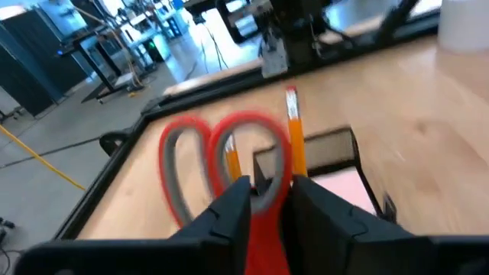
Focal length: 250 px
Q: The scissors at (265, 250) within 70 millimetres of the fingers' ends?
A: Yes
